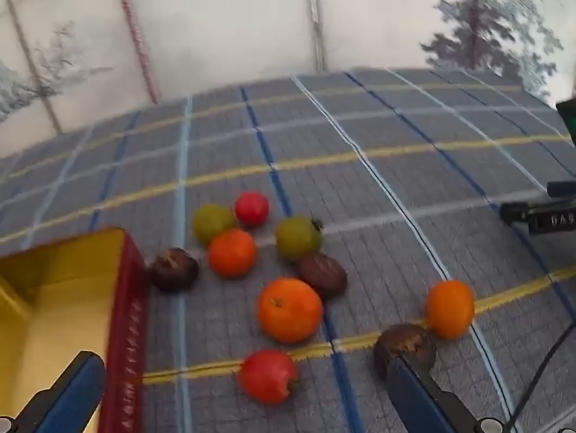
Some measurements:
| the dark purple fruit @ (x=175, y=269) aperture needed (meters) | 0.036 |
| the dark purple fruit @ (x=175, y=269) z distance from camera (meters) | 0.250 |
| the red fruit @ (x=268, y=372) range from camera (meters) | 0.176 |
